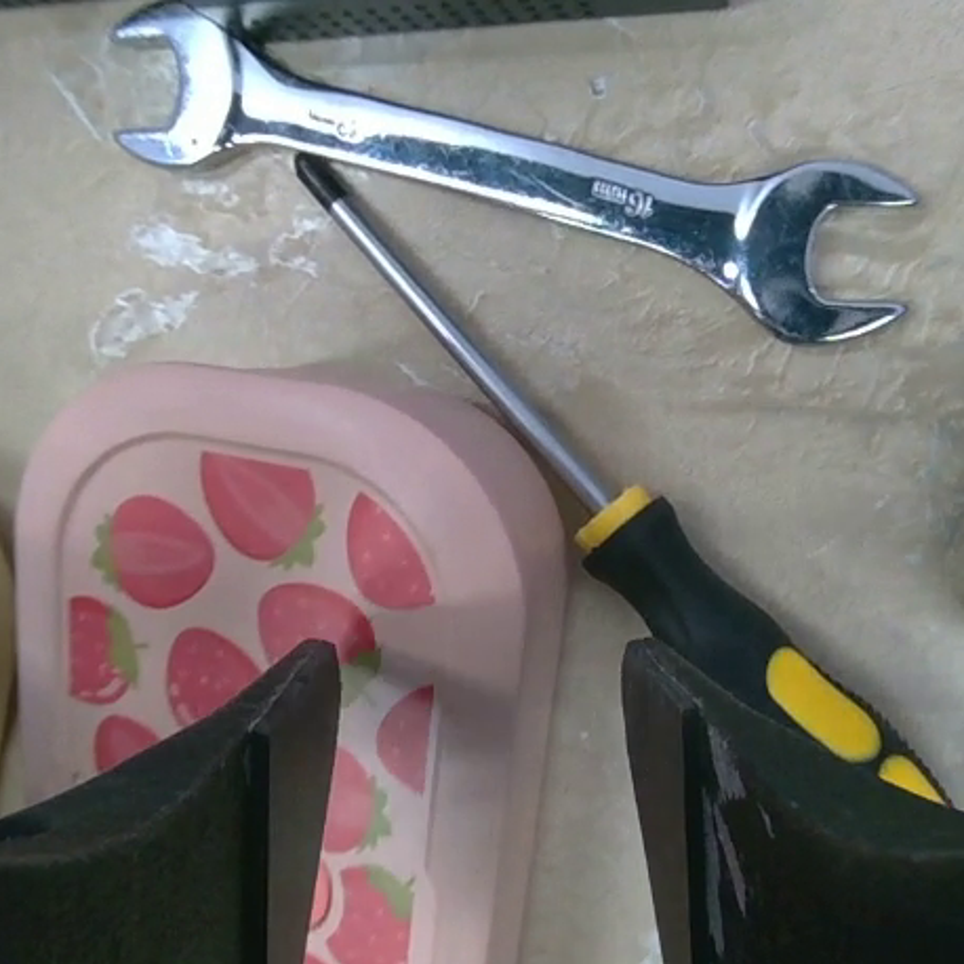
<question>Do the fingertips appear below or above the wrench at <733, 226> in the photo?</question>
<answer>Below</answer>
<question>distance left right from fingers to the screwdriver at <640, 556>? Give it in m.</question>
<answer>Right by 0.030 m</answer>
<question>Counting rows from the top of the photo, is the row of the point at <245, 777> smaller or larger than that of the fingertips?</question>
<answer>Larger</answer>
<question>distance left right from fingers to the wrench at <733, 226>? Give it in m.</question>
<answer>Right by 0.047 m</answer>
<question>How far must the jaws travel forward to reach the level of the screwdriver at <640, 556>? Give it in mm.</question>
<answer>Roughly 30 mm</answer>
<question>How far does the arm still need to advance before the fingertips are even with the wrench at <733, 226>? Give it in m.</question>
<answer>Roughly 0.072 m</answer>
